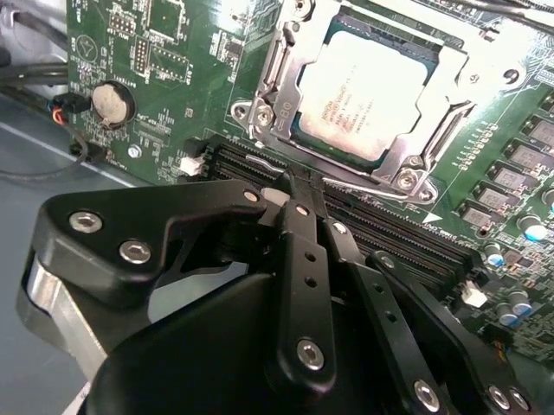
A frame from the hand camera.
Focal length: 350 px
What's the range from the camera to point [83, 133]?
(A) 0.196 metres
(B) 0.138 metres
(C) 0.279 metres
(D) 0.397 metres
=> (A)
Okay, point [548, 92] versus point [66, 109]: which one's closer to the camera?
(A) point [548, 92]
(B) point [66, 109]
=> (A)
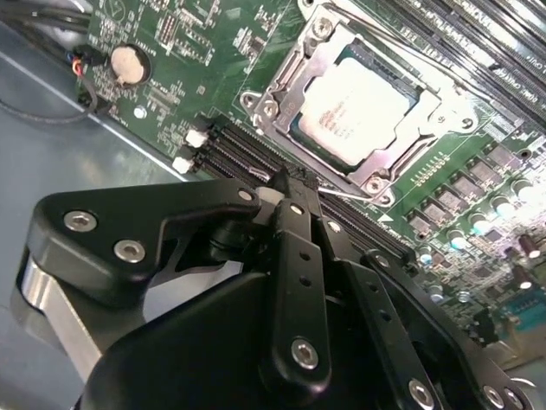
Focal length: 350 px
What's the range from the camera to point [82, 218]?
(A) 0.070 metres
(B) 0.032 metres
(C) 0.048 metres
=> (A)
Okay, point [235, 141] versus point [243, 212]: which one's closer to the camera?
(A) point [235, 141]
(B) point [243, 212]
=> (B)
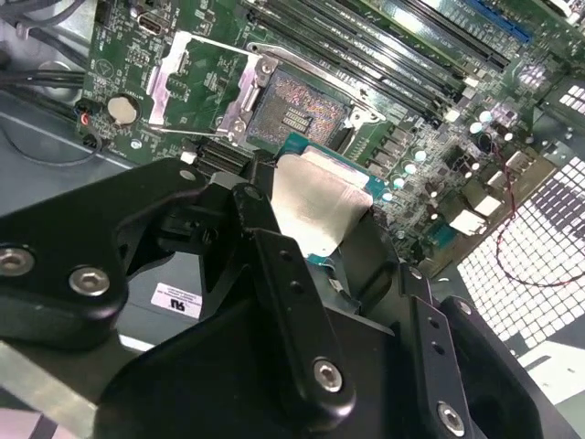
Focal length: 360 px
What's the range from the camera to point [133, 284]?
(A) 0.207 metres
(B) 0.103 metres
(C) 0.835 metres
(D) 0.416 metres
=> (A)
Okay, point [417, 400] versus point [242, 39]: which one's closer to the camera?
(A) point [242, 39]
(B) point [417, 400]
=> (B)
